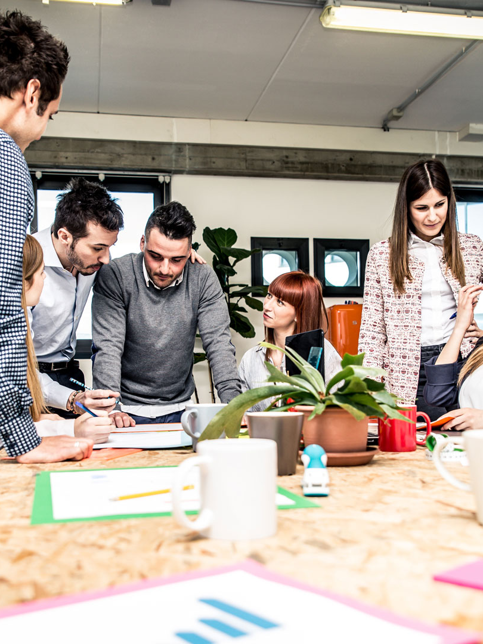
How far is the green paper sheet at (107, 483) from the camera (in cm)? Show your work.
Edge pixels: (30, 520), (315, 503)
Actual size ≈ 35.0 cm
Size in the image = √((315 − 30)² + (520 − 503)²) = 286 px
Focal length ≈ 690 px
Distance from the camera = focal length × actual size ÷ size in the image = 690 × 35.0 ÷ 286 = 84.4 cm
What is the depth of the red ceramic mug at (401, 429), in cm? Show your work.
Edge pixels: (378, 428), (430, 428)
Actual size ≈ 9.9 cm
Size in the image = 430 − 378 = 52 px
Distance from the camera = focal length × actual size ÷ size in the image = 690 × 9.9 ÷ 52 = 131.4 cm
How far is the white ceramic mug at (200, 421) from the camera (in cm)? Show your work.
Edge pixels: (226, 403), (194, 451)
Actual size ≈ 11.1 cm
Size in the image = √((226 − 194)² + (451 − 403)²) = 58 px
Distance from the camera = focal length × actual size ÷ size in the image = 690 × 11.1 ÷ 58 = 132.1 cm
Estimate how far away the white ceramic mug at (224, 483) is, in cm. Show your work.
Edge pixels: (171, 489), (276, 489)
Actual size ≈ 10.2 cm
Size in the image = 276 − 171 = 105 px
Distance from the camera = focal length × actual size ÷ size in the image = 690 × 10.2 ÷ 105 = 67.0 cm
